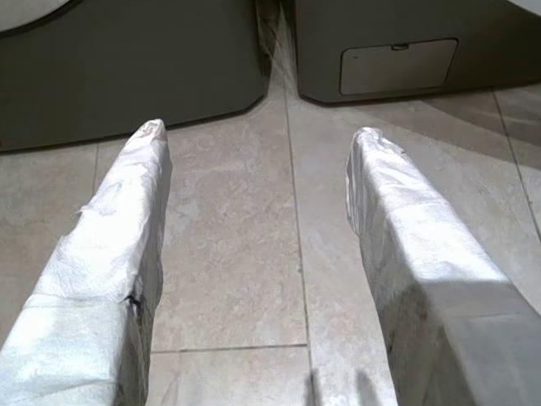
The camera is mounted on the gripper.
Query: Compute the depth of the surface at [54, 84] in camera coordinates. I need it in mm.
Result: 777
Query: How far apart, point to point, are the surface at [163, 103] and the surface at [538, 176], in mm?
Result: 582
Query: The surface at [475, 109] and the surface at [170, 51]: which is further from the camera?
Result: surface at [475, 109]
